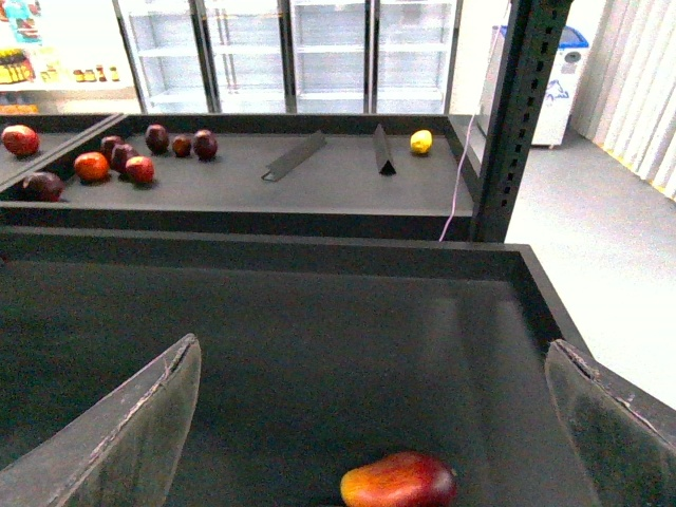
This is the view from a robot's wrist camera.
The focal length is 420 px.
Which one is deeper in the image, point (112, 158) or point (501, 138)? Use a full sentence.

Of point (501, 138) and point (112, 158), the one with the larger depth is point (112, 158).

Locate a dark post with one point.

(523, 117)

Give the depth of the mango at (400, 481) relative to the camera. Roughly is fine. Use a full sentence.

In camera coordinates, the mango at (400, 481) has a depth of 44 centimeters.

